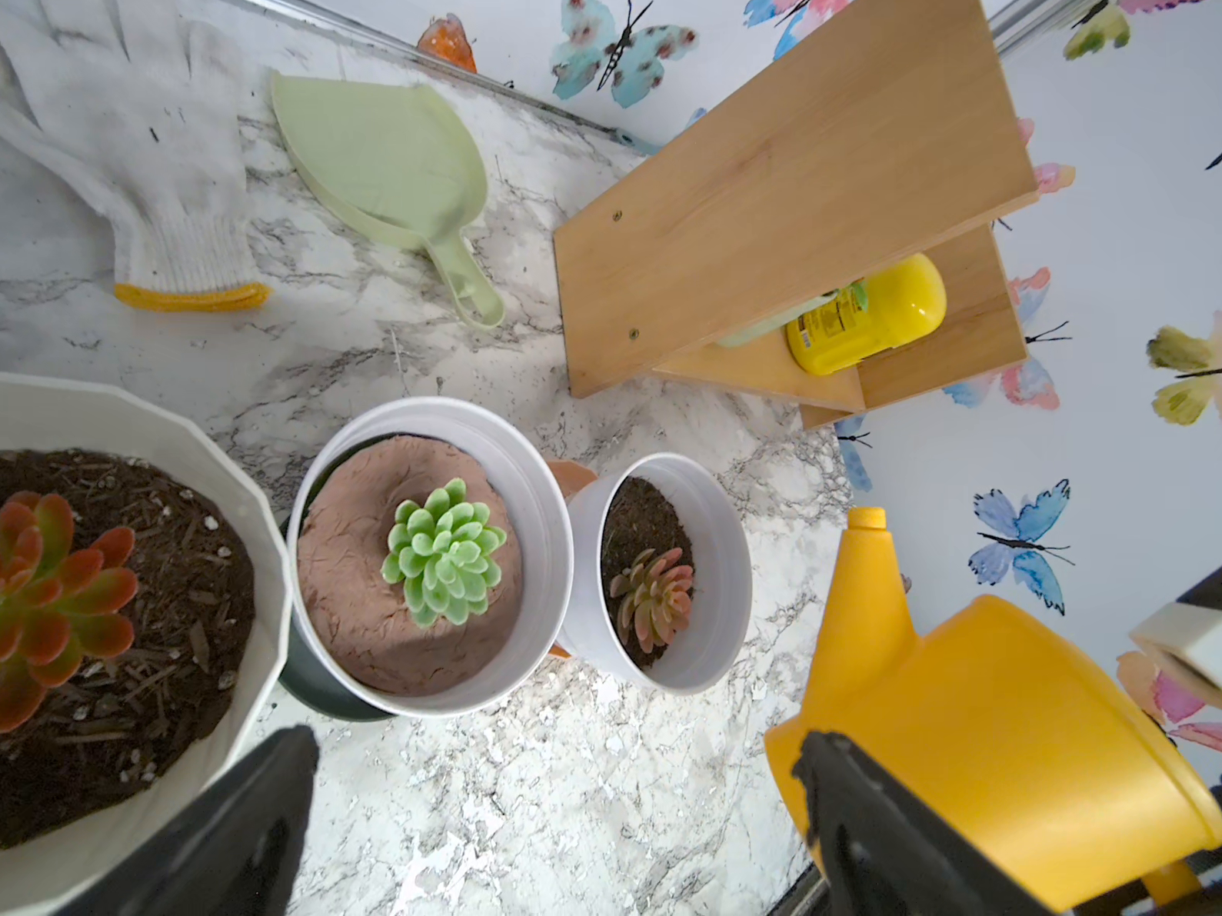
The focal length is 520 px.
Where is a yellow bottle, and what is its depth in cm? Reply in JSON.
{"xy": [874, 314], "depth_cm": 46.1}
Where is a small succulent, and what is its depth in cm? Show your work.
Pixel: (651, 594)
Edges: (620, 603), (690, 599)
Size in pixels = √((690 − 620)² + (603 − 599)²) = 70 px
Real size ≈ 4.3 cm
Depth = focal length × real size ÷ size in pixels = 520 × 4.3 ÷ 70 = 31.9 cm
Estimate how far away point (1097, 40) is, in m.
0.537
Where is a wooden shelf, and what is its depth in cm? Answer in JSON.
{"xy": [794, 175], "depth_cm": 32.2}
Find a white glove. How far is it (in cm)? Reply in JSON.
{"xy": [117, 137], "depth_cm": 27.9}
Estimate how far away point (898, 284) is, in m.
0.447
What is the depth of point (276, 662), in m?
0.172
